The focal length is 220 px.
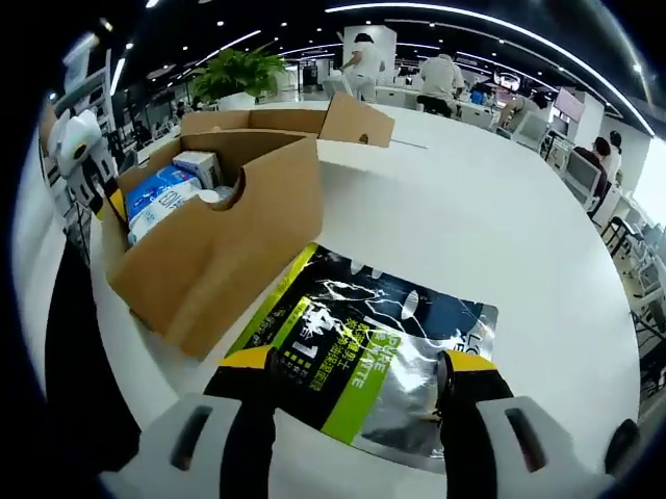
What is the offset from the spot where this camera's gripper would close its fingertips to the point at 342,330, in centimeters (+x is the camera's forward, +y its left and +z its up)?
(0.5, 1.7, 0.8)

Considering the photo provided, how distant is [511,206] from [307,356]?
0.33m

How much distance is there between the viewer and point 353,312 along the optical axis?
0.14 meters

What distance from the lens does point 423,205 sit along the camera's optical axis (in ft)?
0.79

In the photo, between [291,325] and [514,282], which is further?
[514,282]

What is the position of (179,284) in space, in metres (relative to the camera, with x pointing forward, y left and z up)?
(0.084, 0.086, -0.015)

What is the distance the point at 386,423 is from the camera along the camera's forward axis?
0.305 feet

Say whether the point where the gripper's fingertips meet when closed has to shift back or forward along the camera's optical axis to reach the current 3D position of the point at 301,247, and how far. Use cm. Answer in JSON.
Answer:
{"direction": "forward", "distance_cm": 5.2}

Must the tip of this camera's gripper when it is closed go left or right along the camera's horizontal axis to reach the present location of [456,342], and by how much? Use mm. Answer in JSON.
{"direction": "right", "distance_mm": 59}

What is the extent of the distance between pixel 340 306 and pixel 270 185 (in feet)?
0.30

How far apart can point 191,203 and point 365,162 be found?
0.29 m

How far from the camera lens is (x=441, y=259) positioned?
0.18 metres

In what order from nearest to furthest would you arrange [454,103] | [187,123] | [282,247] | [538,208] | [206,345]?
[206,345] → [282,247] → [187,123] → [538,208] → [454,103]

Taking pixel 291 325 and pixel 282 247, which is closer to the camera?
pixel 291 325

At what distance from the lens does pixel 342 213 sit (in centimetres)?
22.6

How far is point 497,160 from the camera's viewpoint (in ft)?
1.35

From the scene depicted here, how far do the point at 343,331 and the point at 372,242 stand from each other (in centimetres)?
8.9

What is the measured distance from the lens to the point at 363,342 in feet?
0.42

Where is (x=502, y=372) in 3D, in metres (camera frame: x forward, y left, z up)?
(0.109, -0.104, -0.082)

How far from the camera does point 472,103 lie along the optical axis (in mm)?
2250

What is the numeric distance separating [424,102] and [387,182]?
2587 mm

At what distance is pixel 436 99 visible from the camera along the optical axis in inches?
75.22

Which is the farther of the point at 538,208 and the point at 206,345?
the point at 538,208

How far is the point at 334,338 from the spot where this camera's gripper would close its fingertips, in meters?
0.02

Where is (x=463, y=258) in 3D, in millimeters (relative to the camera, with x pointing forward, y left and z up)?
(184, -103, -4)

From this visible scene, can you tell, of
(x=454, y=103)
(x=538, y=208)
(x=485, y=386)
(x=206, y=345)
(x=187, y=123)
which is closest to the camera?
(x=485, y=386)

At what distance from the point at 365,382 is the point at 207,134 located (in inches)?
11.71
